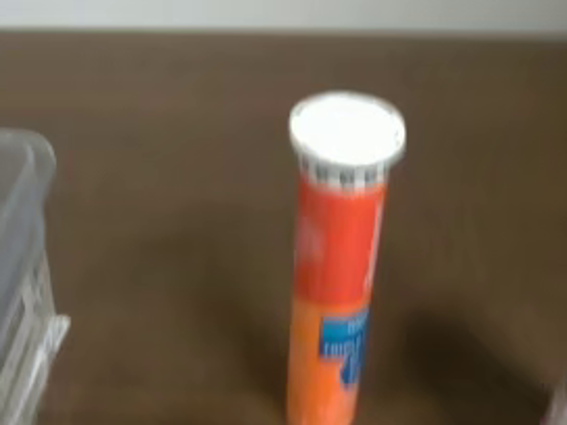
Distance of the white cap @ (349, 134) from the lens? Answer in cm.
19.4
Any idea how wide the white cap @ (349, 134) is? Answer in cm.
3.2
